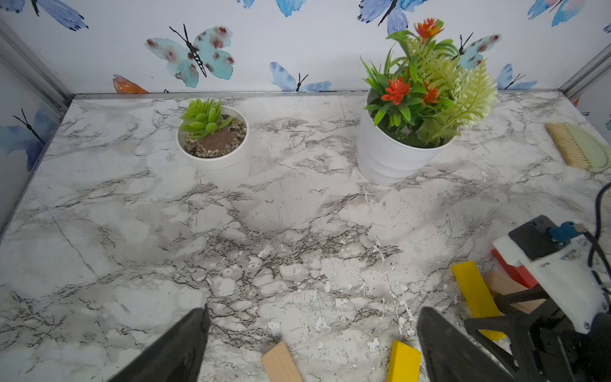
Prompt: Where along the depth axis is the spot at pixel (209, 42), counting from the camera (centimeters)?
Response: Approximately 38.6 centimeters

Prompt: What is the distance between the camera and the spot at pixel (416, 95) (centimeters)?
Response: Approximately 24.7 centimeters

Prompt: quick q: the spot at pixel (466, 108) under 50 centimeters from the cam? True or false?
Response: True

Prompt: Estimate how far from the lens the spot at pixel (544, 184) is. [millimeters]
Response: Approximately 407 millimeters

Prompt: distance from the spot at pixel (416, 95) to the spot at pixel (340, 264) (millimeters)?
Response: Approximately 224 millimeters

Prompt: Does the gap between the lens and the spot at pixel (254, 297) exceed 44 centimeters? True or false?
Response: False

